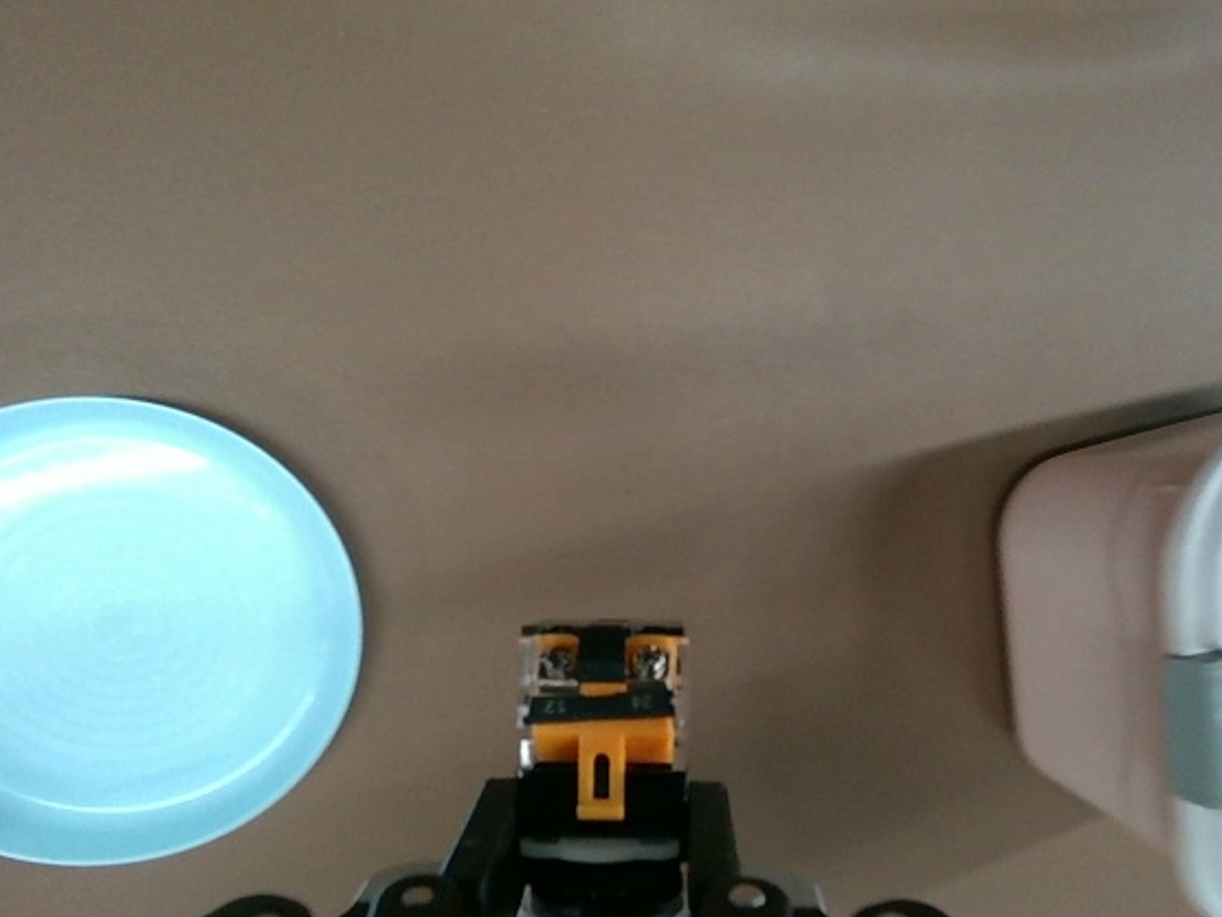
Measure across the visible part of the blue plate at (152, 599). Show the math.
Actual size ≈ 18.3 cm
Edges: (153, 405), (153, 856)
Apparent size = 856 − 405 = 451 px
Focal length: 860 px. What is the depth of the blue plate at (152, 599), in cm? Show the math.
Depth = focal length × actual size ÷ apparent size = 860 × 18.3 ÷ 451 = 34.9 cm
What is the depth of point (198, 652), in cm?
35.2
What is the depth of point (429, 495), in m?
0.381
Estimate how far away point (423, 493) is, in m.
0.380
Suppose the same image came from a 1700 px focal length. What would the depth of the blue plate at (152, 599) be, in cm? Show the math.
Depth = focal length × actual size ÷ apparent size = 1700 × 18.3 ÷ 451 = 69.0 cm
